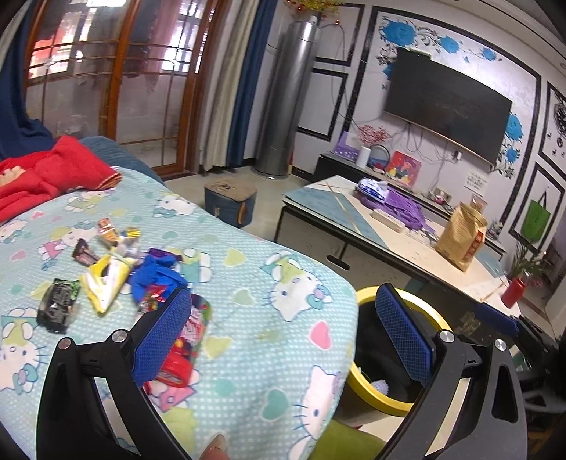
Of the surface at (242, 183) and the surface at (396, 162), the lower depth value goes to the surface at (242, 183).
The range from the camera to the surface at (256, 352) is 19 cm.
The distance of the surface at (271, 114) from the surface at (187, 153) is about 94 cm.
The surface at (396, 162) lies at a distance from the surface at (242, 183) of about 146 cm.
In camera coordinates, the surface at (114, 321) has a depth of 17 cm.
